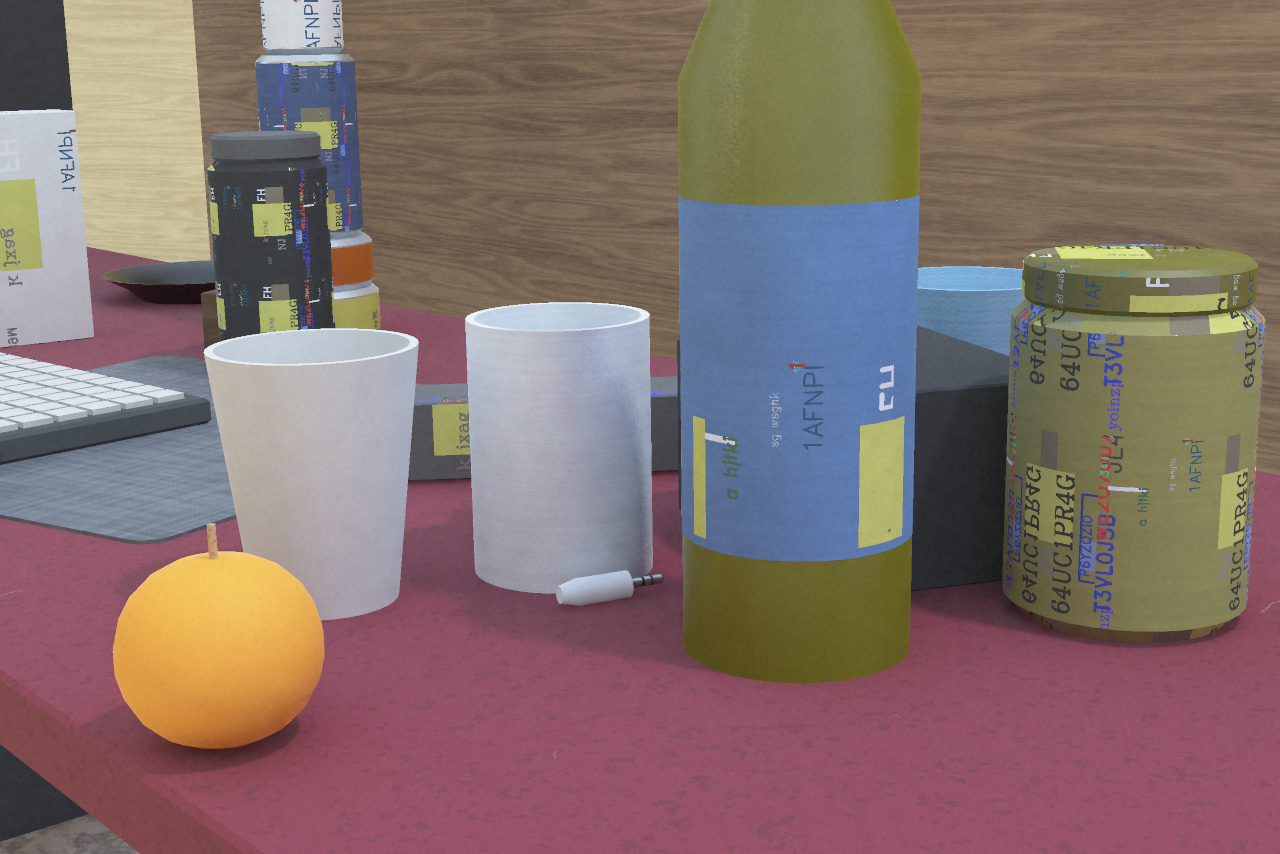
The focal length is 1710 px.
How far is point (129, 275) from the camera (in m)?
1.41
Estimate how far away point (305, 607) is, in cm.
49.1
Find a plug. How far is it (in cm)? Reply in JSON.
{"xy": [602, 587], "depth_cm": 61.4}
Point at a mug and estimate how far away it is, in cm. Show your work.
Location: (559, 442)
Edges: (470, 451), (650, 444)
Size in the image = √((650 − 470)² + (451 − 444)²) = 180 px
Real size ≈ 6.7 cm
Distance from the camera = focal length × real size ÷ size in the image = 1710 × 6.7 ÷ 180 = 63.6 cm
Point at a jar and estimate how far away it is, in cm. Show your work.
Location: (1132, 440)
Edges: (1120, 641), (1142, 244)
Size in the image = √((1142 − 1120)² + (641 − 244)²) = 398 px
Real size ≈ 13.6 cm
Distance from the camera = focal length × real size ÷ size in the image = 1710 × 13.6 ÷ 398 = 58.4 cm
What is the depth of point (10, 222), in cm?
115.4
